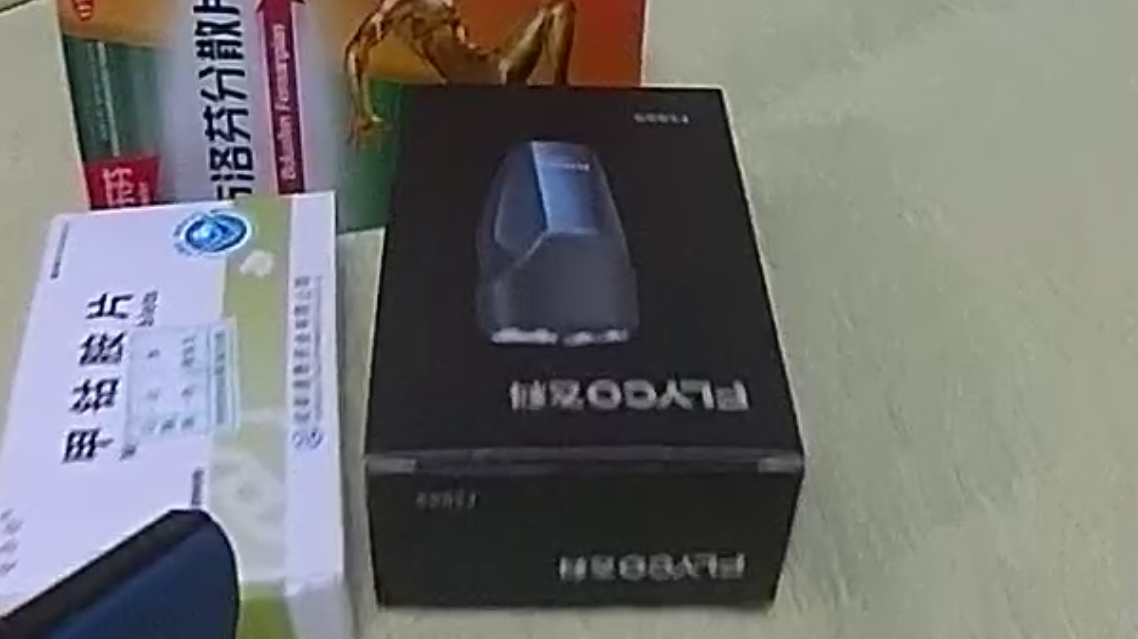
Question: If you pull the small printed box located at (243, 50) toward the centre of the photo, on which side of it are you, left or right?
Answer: right

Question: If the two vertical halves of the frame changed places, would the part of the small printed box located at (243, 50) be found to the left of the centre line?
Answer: no

